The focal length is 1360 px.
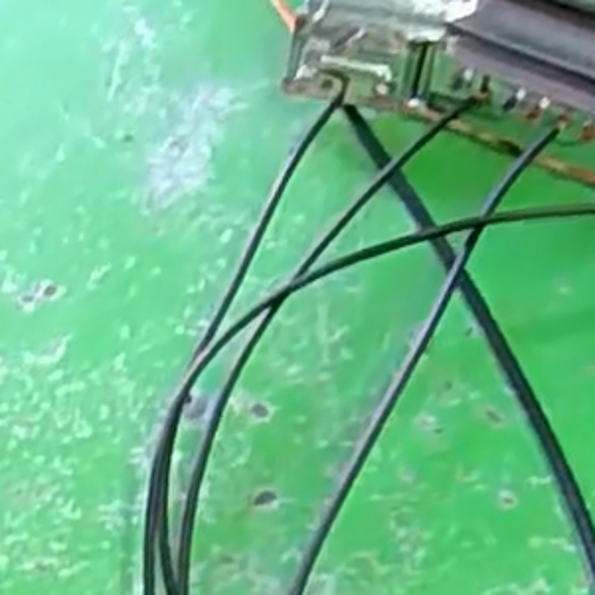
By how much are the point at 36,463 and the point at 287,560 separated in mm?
49

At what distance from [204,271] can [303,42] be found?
52 mm

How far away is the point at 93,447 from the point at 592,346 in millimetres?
93

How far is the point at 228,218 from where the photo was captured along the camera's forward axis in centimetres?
27.1

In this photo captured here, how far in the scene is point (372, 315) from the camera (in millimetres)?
258

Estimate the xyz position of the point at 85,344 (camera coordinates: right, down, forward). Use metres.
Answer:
(-0.040, 0.009, 0.255)

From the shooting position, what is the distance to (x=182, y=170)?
28.1cm

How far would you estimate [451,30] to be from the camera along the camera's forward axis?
0.28 metres

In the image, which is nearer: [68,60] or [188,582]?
[188,582]

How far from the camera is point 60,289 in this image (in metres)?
0.26

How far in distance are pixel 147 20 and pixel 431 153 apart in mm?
78

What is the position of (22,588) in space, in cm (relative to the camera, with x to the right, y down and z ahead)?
(-4.7, 4.9, 22.6)

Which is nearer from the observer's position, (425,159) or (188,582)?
(188,582)

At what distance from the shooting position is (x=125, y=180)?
279 mm

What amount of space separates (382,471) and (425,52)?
0.298 ft

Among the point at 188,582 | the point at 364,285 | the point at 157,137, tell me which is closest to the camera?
the point at 188,582

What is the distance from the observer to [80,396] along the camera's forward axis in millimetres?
248

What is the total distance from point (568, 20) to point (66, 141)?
0.344 ft

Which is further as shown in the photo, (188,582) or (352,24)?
(352,24)

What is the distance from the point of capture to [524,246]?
25.7cm

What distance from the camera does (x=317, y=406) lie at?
24.6cm

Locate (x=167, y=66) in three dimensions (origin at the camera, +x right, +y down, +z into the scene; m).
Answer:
(-0.029, -0.050, 0.300)

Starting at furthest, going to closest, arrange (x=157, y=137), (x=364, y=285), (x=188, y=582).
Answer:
(x=157, y=137), (x=364, y=285), (x=188, y=582)
